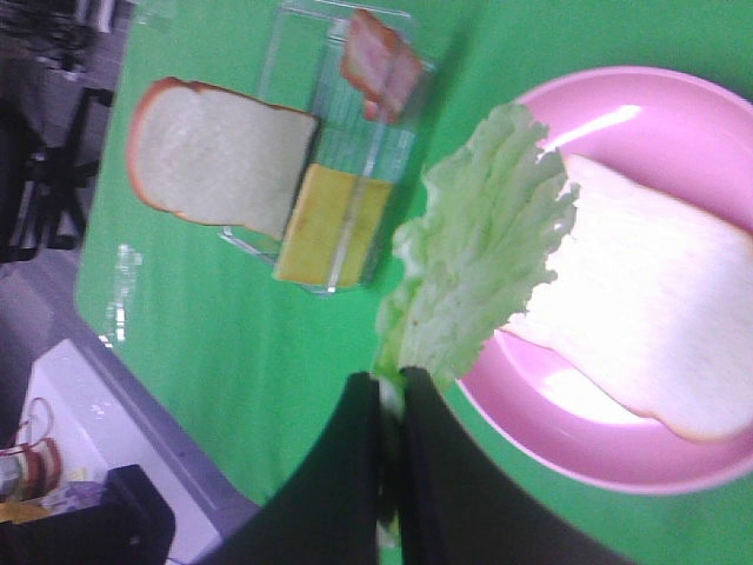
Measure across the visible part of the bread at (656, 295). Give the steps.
Physical size ~ 9.8 cm
Edges: (611, 397), (696, 208)
Size in pixels = sqrt((696 - 611)**2 + (397 - 208)**2) = 207 px
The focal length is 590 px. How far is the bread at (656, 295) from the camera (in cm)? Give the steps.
Depth = focal length * physical size / size in pixels = 590 * 9.8 / 207 = 27.9 cm
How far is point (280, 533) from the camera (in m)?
0.066
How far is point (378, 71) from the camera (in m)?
0.355
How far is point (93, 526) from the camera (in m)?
0.517
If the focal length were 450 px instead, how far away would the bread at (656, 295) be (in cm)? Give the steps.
Depth = focal length * physical size / size in pixels = 450 * 9.8 / 207 = 21.3 cm
